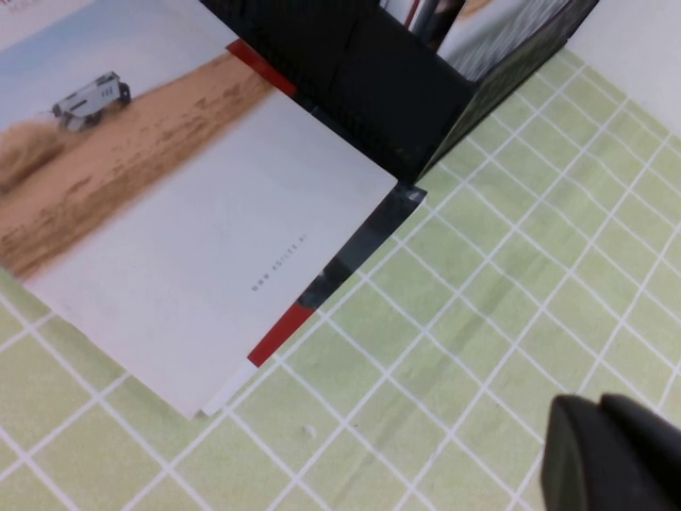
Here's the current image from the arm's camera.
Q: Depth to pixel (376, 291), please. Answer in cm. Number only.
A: 40.2
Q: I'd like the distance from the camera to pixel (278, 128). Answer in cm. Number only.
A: 44.4
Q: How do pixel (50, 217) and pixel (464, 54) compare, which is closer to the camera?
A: pixel (50, 217)
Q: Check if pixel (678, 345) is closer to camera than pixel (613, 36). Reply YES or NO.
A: YES
